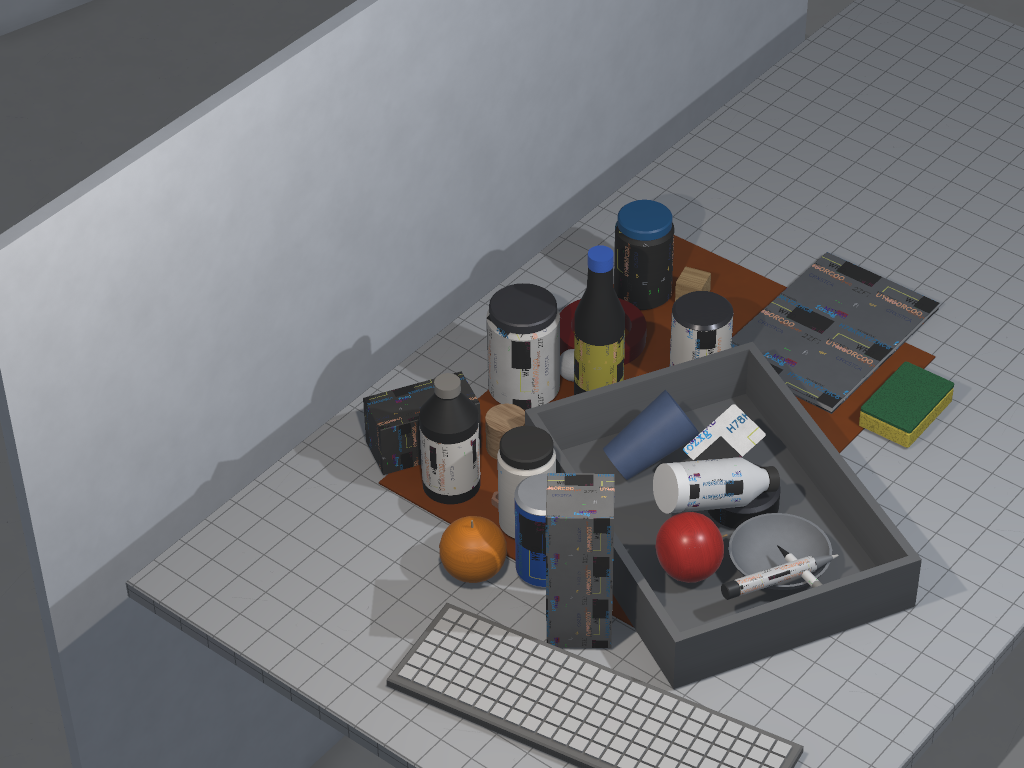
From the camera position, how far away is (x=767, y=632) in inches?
104.00

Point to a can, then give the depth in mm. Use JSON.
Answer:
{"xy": [700, 326], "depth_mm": 2917}

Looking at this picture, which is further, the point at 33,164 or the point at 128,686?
the point at 33,164

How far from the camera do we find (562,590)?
2622 millimetres

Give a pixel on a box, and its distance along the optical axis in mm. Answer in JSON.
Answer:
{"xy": [579, 559], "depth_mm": 2590}

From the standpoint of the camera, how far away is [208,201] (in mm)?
2835

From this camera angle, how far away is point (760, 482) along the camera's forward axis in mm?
2762

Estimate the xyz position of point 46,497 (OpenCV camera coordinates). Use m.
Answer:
(-0.539, 0.131, 2.825)

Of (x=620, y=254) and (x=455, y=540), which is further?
(x=620, y=254)

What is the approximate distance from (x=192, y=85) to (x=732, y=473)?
244.5cm

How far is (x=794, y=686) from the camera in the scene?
103.98 inches

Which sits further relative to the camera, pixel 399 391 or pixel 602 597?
pixel 399 391

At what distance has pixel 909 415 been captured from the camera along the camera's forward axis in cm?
291.2

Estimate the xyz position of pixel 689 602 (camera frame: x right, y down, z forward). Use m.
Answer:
(0.198, 0.244, 2.727)

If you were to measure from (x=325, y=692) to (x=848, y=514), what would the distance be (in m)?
0.635

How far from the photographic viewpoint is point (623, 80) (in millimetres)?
3485

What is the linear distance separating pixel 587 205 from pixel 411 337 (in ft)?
1.291

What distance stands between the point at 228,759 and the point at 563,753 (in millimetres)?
962

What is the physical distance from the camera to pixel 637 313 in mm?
3069
